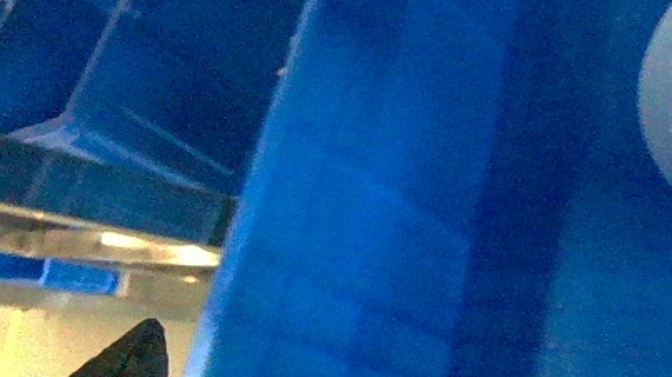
distance from fingertips to the crate located at (474, 322), in inches? Leave out the unit.
=> 11.5
